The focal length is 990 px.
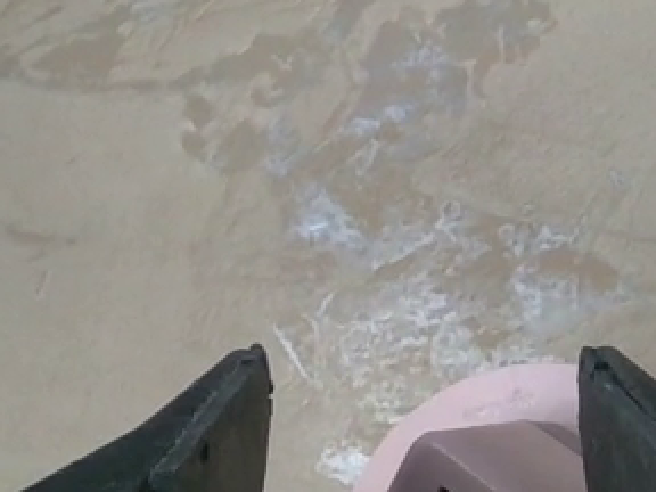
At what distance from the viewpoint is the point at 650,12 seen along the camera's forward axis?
10.27 inches

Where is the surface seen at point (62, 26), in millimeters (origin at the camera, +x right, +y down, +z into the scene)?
(-99, -83, 383)

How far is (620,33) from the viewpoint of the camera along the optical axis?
263mm

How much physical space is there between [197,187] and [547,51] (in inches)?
4.65

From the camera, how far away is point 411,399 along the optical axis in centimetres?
25.5

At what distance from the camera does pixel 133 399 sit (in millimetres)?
300

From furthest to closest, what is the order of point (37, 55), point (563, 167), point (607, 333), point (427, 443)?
1. point (37, 55)
2. point (563, 167)
3. point (607, 333)
4. point (427, 443)

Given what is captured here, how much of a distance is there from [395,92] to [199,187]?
7.0 centimetres

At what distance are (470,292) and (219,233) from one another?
0.286 ft

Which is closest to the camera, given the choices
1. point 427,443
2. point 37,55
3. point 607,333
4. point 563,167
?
point 427,443

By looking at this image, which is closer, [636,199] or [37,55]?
[636,199]

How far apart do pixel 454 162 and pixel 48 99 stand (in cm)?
16.9

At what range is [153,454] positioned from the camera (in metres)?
0.105

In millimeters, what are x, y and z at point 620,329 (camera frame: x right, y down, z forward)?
(71, 20, 233)

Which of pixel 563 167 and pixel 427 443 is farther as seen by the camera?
pixel 563 167

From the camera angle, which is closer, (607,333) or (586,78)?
(607,333)

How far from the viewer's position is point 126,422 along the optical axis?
298 mm

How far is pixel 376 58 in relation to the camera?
0.302 meters

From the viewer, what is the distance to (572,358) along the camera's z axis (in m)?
0.237

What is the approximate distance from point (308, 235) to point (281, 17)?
3.26 inches

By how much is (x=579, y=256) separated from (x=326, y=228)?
0.251 feet

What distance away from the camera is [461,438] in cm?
15.3

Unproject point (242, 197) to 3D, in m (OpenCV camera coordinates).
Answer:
(-0.025, -0.015, 0.308)
